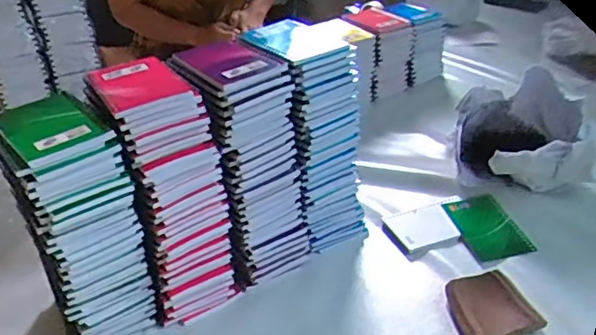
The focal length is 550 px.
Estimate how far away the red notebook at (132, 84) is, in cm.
59.3
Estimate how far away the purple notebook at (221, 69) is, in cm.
62.2
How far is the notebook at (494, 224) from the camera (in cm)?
77.1
